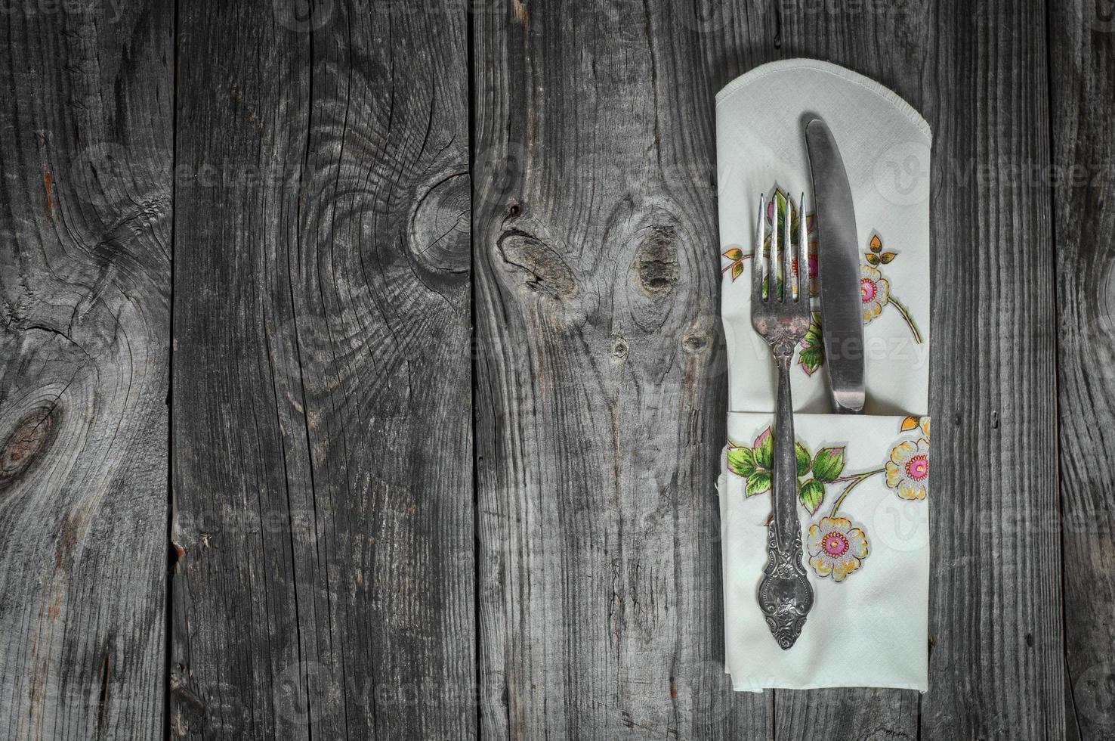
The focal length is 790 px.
From the image, estimate how long the white linen napkin at pixel <833, 448> really is. Report lengths in mm. Reply in plain English. -> Around 274 mm, longest side.
Find the true width of the white linen napkin at pixel <833, 448>. Report lengths in mm. Reply in plain English. -> I'd put it at 87 mm.
The table knife at pixel <836, 270> — how wide is it in reality? Report lengths in mm. Reply in plain English. -> Something like 18 mm.
Give an estimate of the overall length of the silver fork at pixel <782, 342>. Report lengths in mm. Reply in plain English. -> It's about 190 mm long.
please estimate depth for the silver fork at pixel <782, 342>
Report lengths in mm. Reply in plain English. -> 342 mm or so.
